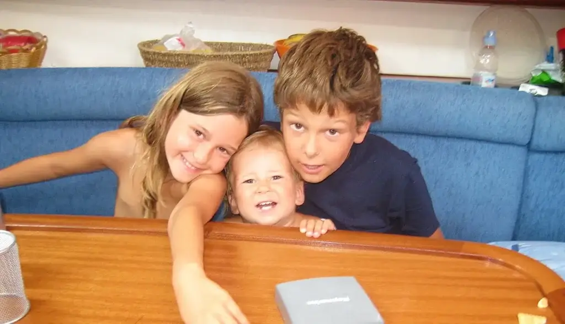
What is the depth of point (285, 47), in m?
1.915
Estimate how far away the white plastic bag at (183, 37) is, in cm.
188.7
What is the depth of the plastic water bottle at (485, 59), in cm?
203.3
